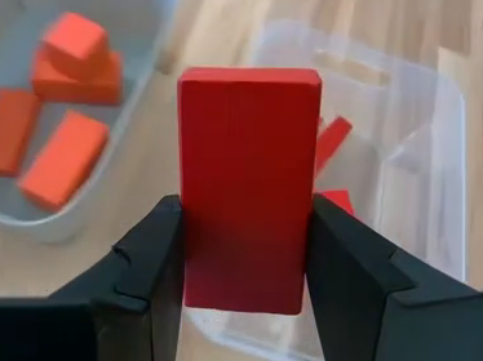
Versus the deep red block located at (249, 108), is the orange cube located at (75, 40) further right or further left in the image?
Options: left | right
left
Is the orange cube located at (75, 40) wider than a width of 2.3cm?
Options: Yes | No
Yes
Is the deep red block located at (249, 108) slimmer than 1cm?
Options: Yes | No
No
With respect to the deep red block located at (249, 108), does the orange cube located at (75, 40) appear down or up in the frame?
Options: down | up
up
